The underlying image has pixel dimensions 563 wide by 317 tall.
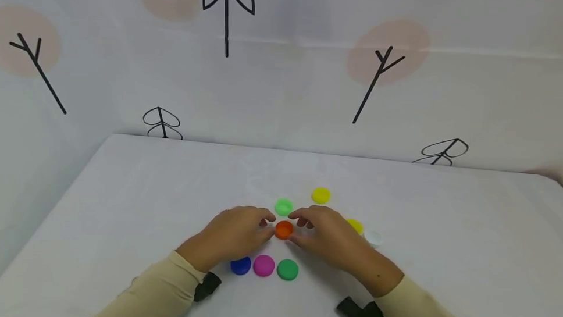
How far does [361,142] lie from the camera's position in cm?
62.3

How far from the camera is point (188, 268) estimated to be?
315 mm

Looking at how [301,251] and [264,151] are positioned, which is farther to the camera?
[264,151]

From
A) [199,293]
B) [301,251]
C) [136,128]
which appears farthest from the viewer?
[136,128]

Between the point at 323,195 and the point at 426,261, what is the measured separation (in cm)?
19.4

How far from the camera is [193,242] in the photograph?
347 millimetres

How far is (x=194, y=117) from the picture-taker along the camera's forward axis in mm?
585

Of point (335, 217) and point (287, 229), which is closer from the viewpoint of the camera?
point (335, 217)

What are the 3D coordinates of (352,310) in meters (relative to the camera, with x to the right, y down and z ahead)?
(0.095, 0.232, 0.404)

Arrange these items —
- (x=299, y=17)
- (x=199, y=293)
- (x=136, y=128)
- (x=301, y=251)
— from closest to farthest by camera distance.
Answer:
(x=199, y=293) < (x=299, y=17) < (x=301, y=251) < (x=136, y=128)

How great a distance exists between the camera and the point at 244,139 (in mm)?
623

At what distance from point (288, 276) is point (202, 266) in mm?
156

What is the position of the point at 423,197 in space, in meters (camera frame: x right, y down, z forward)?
(0.266, 0.081, 0.576)

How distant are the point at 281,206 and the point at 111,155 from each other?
38.8cm

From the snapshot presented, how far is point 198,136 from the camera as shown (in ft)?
2.077

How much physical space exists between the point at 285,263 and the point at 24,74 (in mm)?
562

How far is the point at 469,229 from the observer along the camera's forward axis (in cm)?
54.2

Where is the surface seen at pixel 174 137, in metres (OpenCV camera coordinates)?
(-0.264, -0.057, 0.642)

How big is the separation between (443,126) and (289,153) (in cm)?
30.4

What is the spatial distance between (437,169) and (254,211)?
439 millimetres

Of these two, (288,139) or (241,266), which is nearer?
(241,266)

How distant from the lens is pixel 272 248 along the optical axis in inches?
18.21

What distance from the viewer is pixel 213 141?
63.3cm
